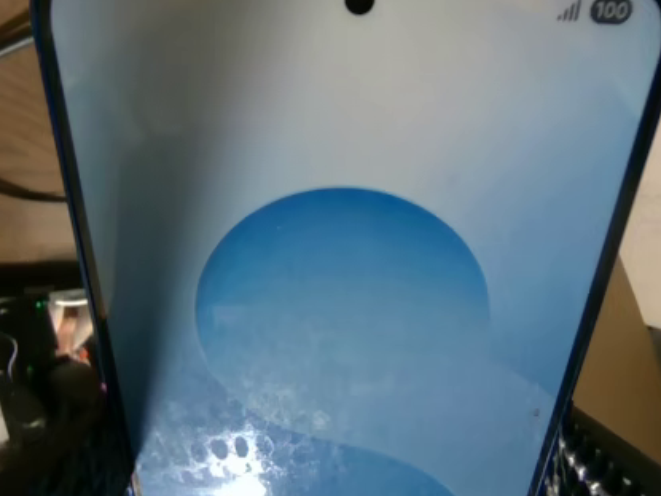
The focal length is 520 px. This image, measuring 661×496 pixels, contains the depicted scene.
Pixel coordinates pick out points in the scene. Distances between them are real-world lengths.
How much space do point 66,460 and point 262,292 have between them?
0.036 meters

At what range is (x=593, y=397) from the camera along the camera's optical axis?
3.042 feet

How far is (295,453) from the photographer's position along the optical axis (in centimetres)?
9.0

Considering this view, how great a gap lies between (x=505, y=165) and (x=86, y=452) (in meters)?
0.074

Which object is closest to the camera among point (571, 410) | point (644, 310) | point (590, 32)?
point (590, 32)

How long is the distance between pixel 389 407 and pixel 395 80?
5.1 cm

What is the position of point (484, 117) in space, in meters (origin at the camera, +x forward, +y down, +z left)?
(0.066, -0.017, -0.020)

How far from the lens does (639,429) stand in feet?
2.992

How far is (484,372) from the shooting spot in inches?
3.19

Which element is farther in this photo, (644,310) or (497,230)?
(644,310)

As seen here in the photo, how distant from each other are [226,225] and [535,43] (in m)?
0.046

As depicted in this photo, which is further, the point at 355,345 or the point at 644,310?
the point at 644,310

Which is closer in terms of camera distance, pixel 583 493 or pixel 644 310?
pixel 583 493

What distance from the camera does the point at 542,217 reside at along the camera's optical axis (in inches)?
2.78

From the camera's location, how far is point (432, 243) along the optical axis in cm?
7.3

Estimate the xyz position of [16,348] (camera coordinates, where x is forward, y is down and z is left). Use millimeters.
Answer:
(499, 96, 302)

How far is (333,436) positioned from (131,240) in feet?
0.152

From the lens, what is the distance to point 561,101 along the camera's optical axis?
0.064m

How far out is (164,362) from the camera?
0.082m

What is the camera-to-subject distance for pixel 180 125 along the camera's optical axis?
0.067 m

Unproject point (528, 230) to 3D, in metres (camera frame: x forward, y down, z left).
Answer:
(0.071, -0.002, -0.027)

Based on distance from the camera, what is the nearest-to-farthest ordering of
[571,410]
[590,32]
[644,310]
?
[590,32]
[571,410]
[644,310]
